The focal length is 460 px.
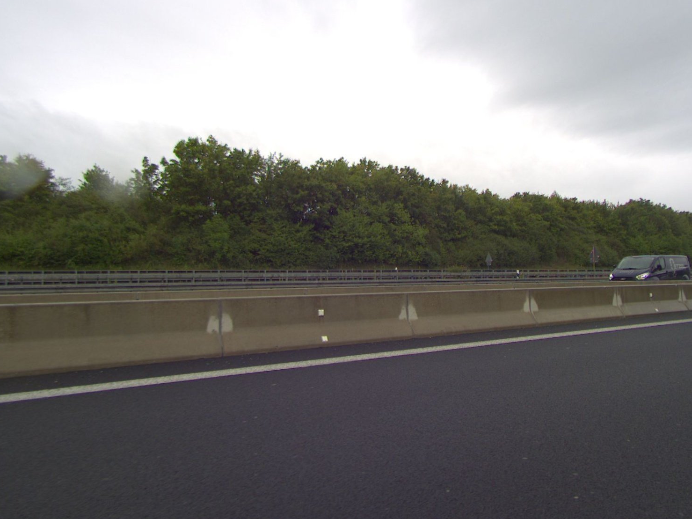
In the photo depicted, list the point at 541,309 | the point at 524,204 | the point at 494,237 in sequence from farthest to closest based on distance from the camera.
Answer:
the point at 524,204 > the point at 494,237 > the point at 541,309

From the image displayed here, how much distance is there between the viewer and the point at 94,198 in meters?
44.4

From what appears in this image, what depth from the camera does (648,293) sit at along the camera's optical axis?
43.5 feet

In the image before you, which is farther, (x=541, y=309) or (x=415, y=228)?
(x=415, y=228)

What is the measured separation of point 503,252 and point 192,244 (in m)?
40.9

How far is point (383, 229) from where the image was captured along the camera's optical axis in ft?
176

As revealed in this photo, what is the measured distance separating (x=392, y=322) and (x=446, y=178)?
56480 millimetres

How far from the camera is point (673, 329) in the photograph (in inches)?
384

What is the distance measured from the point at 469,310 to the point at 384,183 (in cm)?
5191

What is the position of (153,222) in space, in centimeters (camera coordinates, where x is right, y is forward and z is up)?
(-1841, 4391, 345)

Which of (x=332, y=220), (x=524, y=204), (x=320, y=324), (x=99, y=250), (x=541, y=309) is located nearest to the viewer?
(x=320, y=324)

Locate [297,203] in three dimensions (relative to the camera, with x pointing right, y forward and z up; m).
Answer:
(-5.18, 49.61, 5.78)

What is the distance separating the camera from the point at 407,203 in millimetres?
57698

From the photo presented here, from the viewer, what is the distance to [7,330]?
18.0 ft

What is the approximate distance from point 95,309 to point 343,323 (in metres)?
3.75

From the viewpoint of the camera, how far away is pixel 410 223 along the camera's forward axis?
181 ft

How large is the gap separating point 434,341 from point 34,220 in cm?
4298

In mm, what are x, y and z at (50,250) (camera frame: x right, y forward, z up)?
(-24429, 37908, 709)

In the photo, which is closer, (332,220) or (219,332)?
(219,332)

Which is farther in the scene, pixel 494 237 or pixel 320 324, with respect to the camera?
pixel 494 237

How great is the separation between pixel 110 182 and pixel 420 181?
43.3 meters

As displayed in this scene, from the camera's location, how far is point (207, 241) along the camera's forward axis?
46110mm

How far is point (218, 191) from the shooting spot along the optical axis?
47992mm
